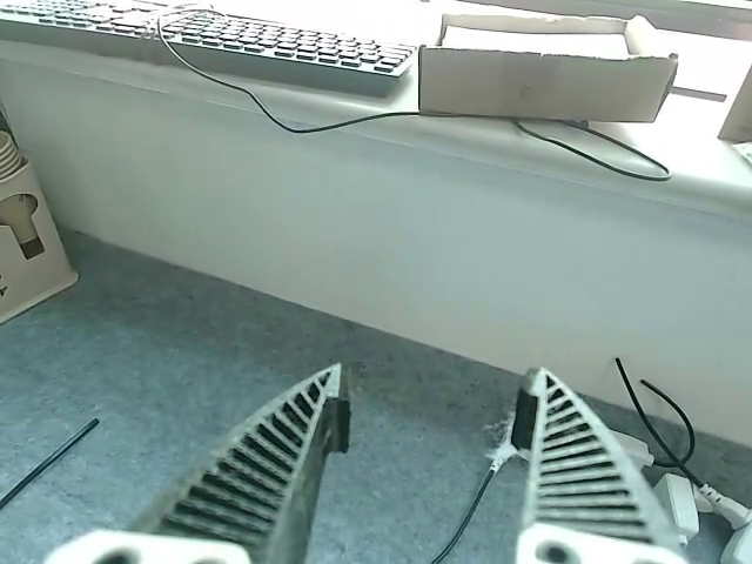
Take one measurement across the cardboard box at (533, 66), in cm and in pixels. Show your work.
True size ≈ 18.1 cm
Edge pixels: (419, 64), (675, 70)
Size in pixels = √((675 - 419)² + (70 - 64)²) = 256 px
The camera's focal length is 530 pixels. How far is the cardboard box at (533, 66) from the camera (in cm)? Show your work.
Depth = focal length × true size / size in pixels = 530 × 18.1 / 256 = 37.5 cm
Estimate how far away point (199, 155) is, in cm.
56.3
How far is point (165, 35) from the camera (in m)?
0.459
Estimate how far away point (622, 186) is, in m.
0.385
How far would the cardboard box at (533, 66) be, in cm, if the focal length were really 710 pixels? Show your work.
Depth = focal length × true size / size in pixels = 710 × 18.1 / 256 = 50.2 cm
